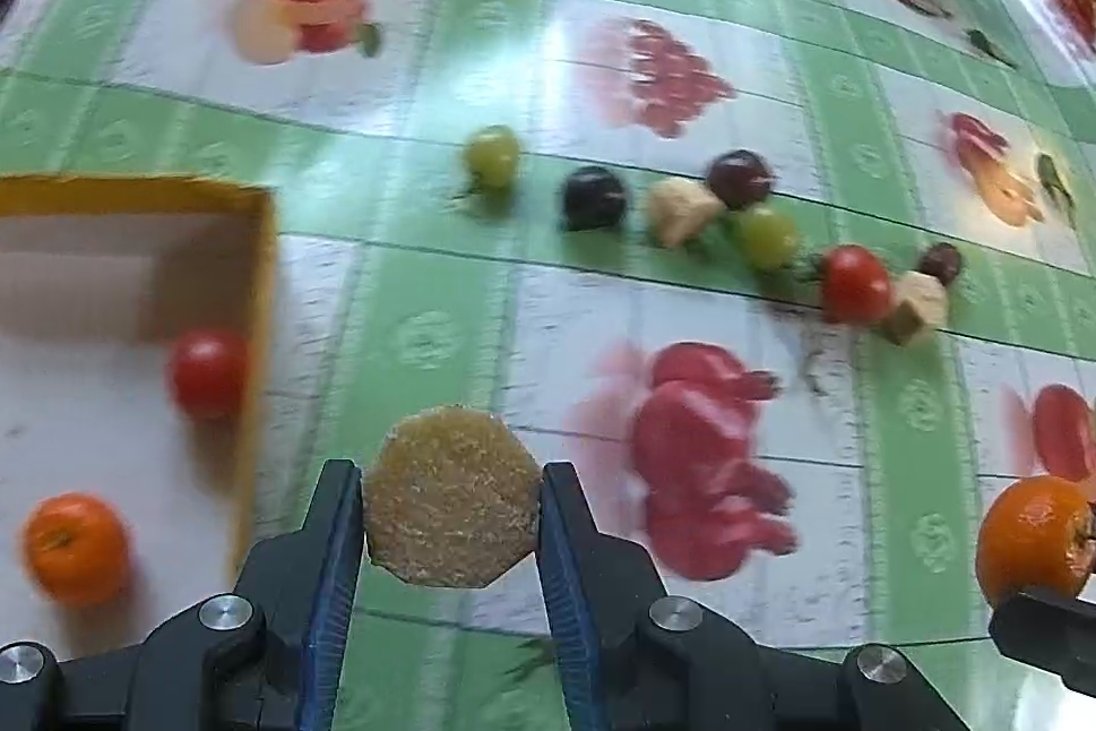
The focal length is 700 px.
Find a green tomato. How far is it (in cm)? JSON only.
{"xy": [765, 231], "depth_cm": 25.4}
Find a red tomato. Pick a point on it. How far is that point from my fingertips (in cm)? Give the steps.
Where the fingertips would meet: pixel (443, 501), depth ≈ 13.1 cm
Red tomato: pixel (205, 369), depth ≈ 21.1 cm
Forward = object depth − fingertip depth = 21.1 − 13.1 = 8.0 cm
Right of the fingertips ≈ -7.5 cm
Down from the fingertips ≈ -1.9 cm
Straight-line distance = √(forward² + right² + down²) = √(8.0² + (-7.5)² + (-1.9)²) = 11.1 cm
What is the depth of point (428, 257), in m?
0.27
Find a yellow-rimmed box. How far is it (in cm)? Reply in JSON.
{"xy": [3, 323], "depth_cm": 23.8}
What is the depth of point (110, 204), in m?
0.23
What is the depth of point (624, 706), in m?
0.07
